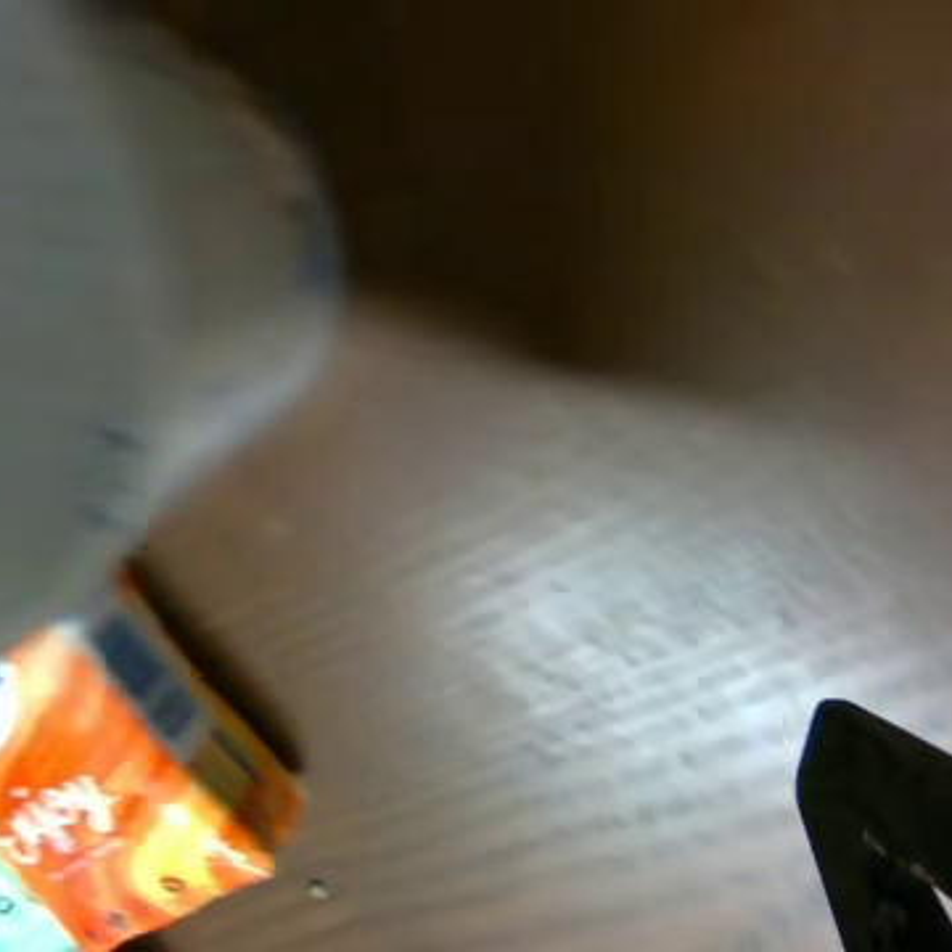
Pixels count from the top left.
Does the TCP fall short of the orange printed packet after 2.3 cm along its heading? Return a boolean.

true

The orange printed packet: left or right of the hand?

Hmm, left.

